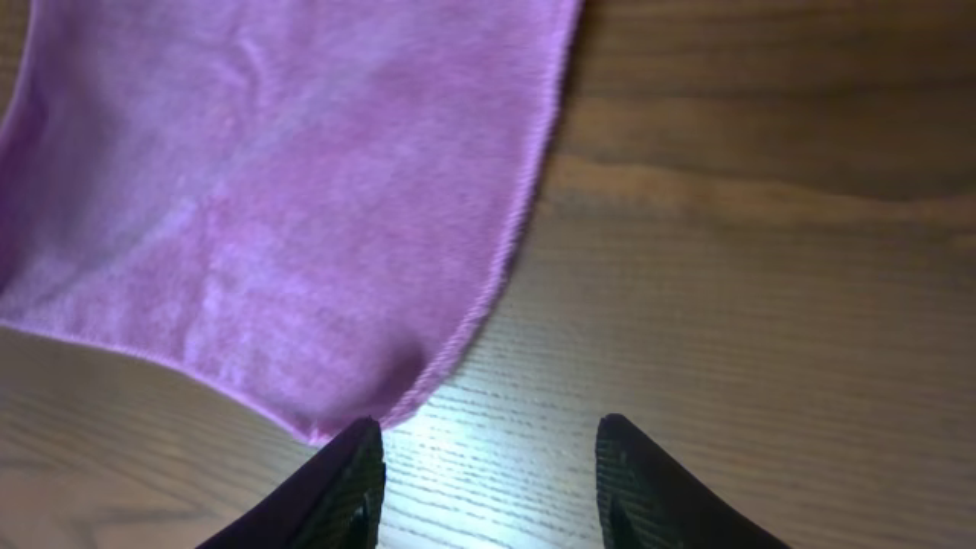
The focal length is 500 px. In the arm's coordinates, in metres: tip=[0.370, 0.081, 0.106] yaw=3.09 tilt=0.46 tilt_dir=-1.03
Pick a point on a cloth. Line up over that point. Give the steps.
Cloth: pixel (272, 153)
Spot straight below the gripper: (560, 342)
Offset right in the image ≈ -0.139 m
Offset up in the image ≈ 0.085 m
Image right, in the arm's axes = (cos(yaw), sin(yaw)) = (cos(3.09), sin(3.09)) = (-0.999, 0.052)
Image up, in the arm's axes = (-sin(yaw), cos(yaw)) = (-0.052, -0.999)
Move = offset right × image right + offset up × image up = -0.139 × (-0.999, 0.052) + 0.085 × (-0.052, -0.999) = (0.134, -0.092) m
Goal = tip + move = (0.370, 0.081) + (0.134, -0.092) = (0.504, -0.011) m
Distance to move = √(0.134² + (-0.092)²) = 0.163 m
Lined up to begin with (within 0.02 m)? 0.163 ≥ 0.02, so no
